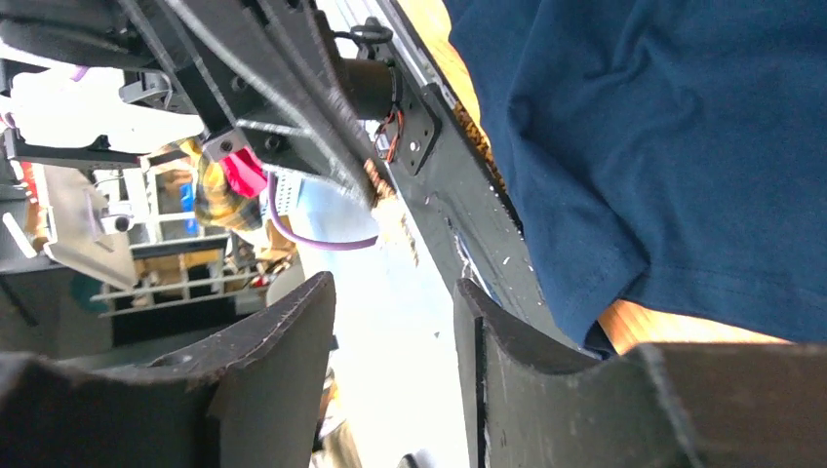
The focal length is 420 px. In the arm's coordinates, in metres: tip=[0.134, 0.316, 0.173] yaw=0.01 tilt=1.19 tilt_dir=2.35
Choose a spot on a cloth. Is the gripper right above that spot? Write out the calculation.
Cloth: pixel (652, 104)
Going straight down, the gripper lands at: (646, 241)
Gap right in the image ≈ -0.001 m
Gap up in the image ≈ 0.071 m
Image right, in the arm's axes = (cos(yaw), sin(yaw)) = (cos(0.01), sin(0.01)) = (1.000, 0.010)
Image up, in the arm's axes = (-sin(yaw), cos(yaw)) = (-0.010, 1.000)
Move = gap right × image right + gap up × image up = -0.001 × (1.000, 0.010) + 0.071 × (-0.010, 1.000) = (-0.002, 0.071) m
New position = tip + move = (0.134, 0.316) + (-0.002, 0.071) = (0.132, 0.387) m
Length of the move = √((-0.002)² + 0.071²) = 0.071 m
Lined up (within 0.02 m)? 0.071 ≥ 0.02, so no
